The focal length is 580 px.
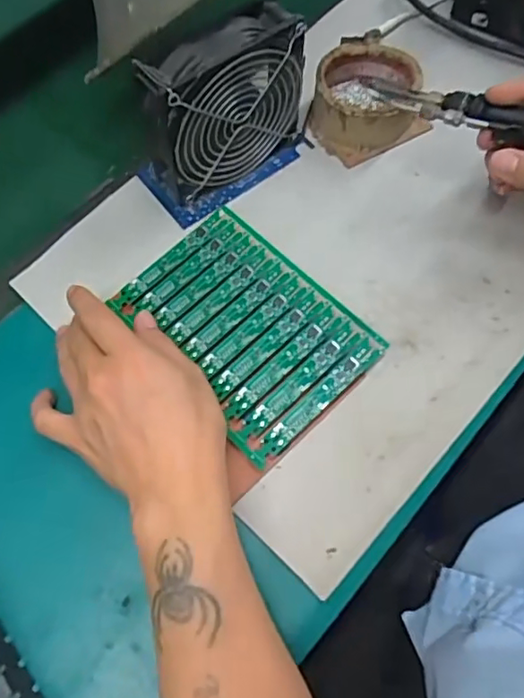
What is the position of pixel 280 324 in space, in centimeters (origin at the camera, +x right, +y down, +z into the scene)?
(1.2, -1.8, 41.3)

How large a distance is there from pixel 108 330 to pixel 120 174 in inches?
7.68

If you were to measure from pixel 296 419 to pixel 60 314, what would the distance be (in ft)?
0.62

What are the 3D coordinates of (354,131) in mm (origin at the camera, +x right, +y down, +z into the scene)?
(75, -179, 475)

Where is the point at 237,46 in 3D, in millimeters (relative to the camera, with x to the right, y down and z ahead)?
(-16, -203, 376)

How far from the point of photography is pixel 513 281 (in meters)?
0.44

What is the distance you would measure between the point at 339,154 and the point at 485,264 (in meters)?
0.15

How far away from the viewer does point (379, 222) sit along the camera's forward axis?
470 mm

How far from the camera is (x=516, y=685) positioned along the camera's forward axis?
0.31 metres

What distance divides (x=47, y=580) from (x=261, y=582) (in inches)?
5.11

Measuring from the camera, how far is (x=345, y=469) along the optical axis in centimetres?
38.5

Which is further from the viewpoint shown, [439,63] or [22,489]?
[439,63]

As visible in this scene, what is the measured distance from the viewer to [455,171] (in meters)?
0.48

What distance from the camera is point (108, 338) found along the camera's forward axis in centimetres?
35.1

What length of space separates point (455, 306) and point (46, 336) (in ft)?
0.98

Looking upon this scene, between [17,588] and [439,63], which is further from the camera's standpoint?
[439,63]

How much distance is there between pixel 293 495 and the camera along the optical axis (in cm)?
37.9

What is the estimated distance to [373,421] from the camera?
39.6cm

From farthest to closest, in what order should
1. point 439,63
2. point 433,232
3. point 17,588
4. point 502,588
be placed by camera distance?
point 439,63
point 433,232
point 502,588
point 17,588

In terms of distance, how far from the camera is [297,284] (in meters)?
0.42

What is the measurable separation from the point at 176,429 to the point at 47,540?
0.12 m

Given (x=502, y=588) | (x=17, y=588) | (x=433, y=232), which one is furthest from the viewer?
(x=433, y=232)

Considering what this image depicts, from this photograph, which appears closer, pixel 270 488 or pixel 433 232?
pixel 270 488
